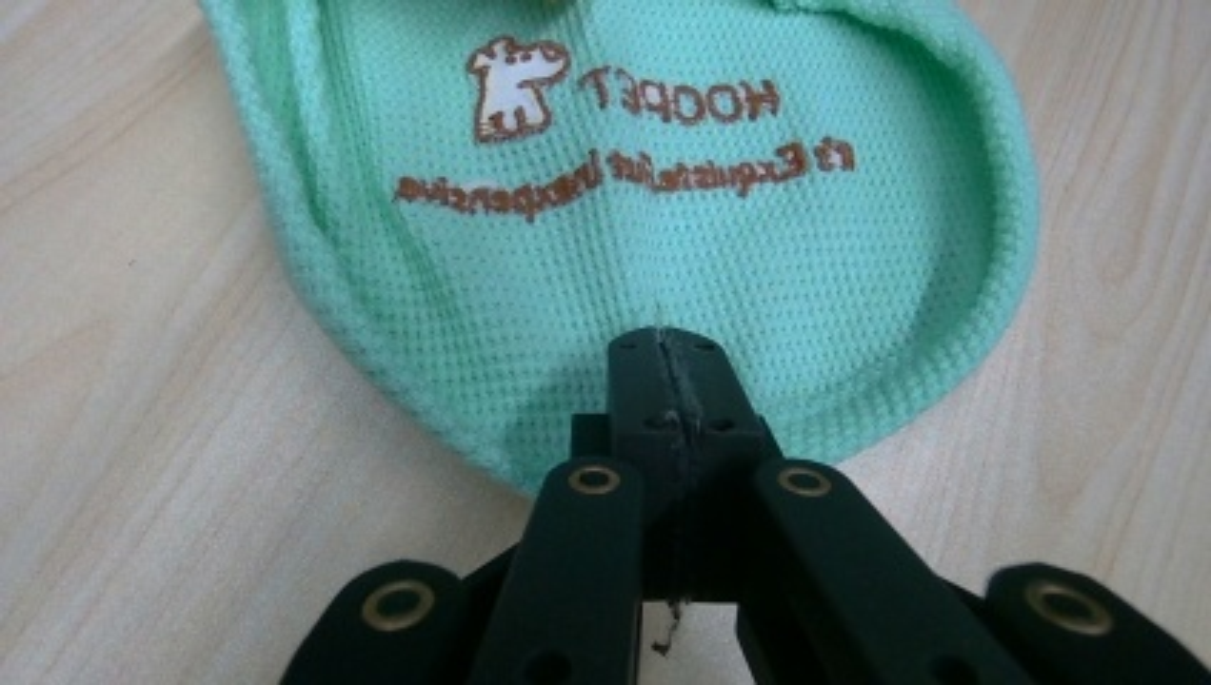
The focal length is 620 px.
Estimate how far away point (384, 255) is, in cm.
9.7
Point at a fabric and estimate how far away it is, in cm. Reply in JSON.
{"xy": [732, 169], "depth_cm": 12.8}
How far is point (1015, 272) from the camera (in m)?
0.13
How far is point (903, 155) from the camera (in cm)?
13.5
